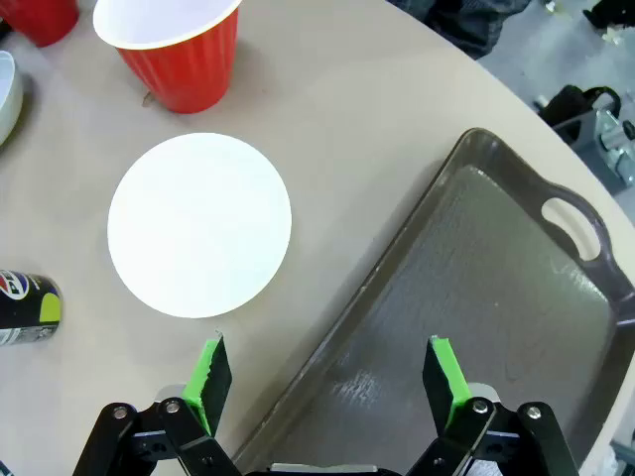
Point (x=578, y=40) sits 1.618 metres from the camera.
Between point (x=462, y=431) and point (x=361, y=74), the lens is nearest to point (x=462, y=431).
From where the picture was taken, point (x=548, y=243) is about 0.282 metres away.
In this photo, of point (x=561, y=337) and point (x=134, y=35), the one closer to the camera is point (x=134, y=35).
